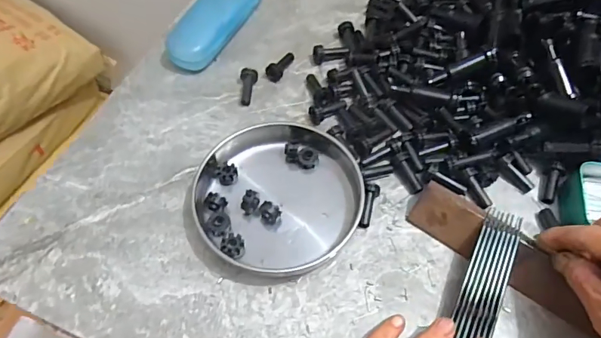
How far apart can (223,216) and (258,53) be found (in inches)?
8.18

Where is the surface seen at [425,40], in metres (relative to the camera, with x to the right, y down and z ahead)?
(0.136, -0.139, 0.475)

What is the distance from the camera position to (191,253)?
354 mm

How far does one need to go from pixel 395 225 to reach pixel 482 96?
0.537 feet

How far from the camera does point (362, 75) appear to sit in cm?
44.3

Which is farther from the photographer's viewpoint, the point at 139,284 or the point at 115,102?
the point at 115,102

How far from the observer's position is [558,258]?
12.04 inches

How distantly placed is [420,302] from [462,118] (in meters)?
0.189

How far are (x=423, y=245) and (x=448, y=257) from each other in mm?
22

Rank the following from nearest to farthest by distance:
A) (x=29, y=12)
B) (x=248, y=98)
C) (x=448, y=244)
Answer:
(x=448, y=244) < (x=248, y=98) < (x=29, y=12)

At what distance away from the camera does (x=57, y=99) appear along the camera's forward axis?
41.29 inches

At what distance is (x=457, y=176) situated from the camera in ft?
1.252

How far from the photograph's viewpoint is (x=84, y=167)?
404mm

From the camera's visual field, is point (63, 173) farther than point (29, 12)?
No

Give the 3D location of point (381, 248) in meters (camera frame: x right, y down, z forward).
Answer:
(0.069, 0.068, 0.357)

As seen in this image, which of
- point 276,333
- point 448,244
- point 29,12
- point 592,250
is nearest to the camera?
point 592,250

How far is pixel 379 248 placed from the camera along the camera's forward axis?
1.170 ft

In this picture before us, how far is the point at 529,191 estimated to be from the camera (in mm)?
382

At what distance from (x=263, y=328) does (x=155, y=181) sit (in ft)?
0.555

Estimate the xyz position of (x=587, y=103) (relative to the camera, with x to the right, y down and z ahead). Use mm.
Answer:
(240, -54, 359)

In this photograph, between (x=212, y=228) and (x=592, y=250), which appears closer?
(x=592, y=250)

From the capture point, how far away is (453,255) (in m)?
0.350

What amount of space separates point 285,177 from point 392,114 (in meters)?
0.123
